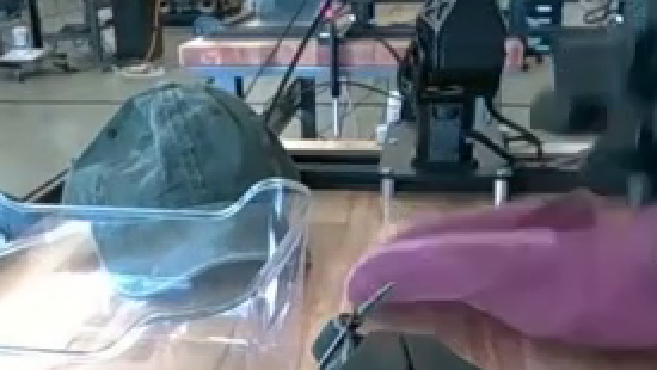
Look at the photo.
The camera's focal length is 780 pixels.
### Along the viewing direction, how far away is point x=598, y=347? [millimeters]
482 mm

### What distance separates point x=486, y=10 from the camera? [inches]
27.0 in

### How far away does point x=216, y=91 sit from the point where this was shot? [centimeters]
68.5 cm

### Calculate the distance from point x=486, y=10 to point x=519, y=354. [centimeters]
33.3 cm

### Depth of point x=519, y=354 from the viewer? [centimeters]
47.8 cm

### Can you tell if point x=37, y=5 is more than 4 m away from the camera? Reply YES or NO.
YES

